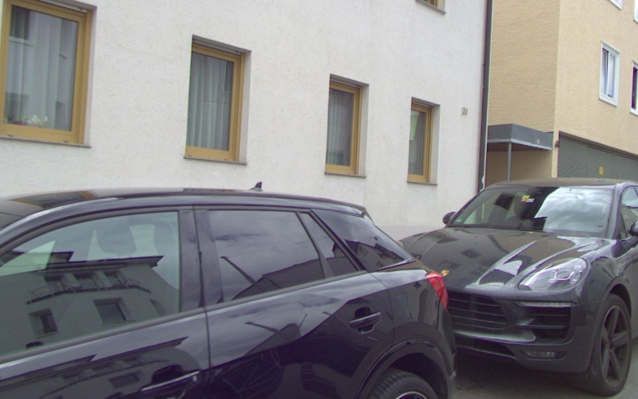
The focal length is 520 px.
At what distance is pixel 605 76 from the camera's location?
52.8ft

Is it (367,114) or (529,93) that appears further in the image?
(529,93)

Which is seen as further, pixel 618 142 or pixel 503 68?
pixel 618 142

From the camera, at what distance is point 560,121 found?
518 inches

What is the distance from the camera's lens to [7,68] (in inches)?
180

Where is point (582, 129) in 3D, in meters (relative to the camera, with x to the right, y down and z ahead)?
(6.65, -1.74, 14.04)

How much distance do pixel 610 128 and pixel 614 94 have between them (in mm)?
996

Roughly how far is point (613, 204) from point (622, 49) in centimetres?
1301

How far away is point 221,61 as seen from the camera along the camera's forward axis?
642cm

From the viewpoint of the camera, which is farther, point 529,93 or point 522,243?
point 529,93

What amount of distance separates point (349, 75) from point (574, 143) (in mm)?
9194

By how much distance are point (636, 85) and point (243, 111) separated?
49.1 feet

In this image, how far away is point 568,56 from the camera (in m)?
13.3

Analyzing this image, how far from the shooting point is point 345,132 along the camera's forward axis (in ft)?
26.2

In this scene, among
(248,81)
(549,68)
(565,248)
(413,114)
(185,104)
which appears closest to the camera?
(565,248)

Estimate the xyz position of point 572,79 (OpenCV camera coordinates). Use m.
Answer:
(6.17, -2.85, 13.47)

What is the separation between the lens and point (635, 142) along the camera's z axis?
16977mm

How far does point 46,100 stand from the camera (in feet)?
16.0

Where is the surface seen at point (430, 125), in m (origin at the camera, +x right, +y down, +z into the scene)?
(1.92, -1.25, 9.32)

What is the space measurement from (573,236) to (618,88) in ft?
44.0

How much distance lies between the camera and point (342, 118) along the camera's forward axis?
795 centimetres

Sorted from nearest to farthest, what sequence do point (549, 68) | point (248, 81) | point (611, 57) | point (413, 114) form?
point (248, 81) → point (413, 114) → point (549, 68) → point (611, 57)

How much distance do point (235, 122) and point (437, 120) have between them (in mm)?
4295
